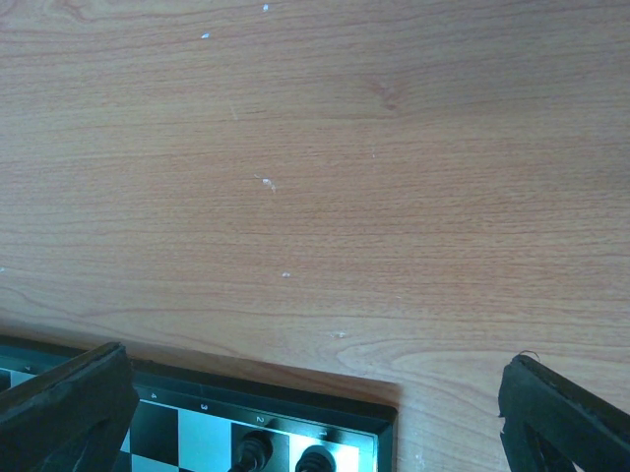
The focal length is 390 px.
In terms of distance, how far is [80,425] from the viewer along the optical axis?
0.251 ft

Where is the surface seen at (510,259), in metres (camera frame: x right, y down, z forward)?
(0.081, 0.010, 0.159)

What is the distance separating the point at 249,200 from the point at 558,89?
0.143m

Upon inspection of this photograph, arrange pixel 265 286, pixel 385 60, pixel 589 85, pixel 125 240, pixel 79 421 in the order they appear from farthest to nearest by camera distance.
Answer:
pixel 125 240, pixel 265 286, pixel 385 60, pixel 589 85, pixel 79 421

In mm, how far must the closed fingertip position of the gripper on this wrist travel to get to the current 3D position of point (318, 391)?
106

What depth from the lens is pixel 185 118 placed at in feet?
0.676

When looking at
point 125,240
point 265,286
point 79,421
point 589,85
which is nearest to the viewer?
point 79,421

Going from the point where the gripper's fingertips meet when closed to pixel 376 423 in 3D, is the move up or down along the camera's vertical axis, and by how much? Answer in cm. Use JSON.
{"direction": "down", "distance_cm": 4.9}

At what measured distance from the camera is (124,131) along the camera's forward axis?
0.722 feet

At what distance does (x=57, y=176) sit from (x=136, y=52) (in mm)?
93

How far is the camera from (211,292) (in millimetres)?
208

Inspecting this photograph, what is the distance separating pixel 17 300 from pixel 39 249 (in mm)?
43

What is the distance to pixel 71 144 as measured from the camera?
0.767ft

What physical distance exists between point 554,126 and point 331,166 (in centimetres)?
9.3

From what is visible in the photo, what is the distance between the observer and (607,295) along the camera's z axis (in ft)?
0.489

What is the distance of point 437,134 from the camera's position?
16.5 centimetres

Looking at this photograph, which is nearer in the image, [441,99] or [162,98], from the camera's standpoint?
[441,99]

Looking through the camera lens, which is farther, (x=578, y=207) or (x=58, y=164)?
(x=58, y=164)

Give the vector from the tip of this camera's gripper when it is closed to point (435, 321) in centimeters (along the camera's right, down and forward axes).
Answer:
(5.2, 0.4, 7.6)

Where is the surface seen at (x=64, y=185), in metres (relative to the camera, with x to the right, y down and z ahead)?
(-0.156, -0.031, 0.238)

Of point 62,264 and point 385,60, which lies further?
point 62,264

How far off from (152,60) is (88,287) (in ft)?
0.463

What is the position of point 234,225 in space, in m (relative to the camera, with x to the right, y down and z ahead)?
(-0.042, -0.005, 0.201)

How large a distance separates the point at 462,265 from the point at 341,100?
0.092 meters

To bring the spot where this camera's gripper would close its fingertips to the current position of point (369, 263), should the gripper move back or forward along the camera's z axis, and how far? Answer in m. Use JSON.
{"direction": "forward", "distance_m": 0.084}

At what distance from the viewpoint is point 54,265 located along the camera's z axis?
245 millimetres

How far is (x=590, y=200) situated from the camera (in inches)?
5.85
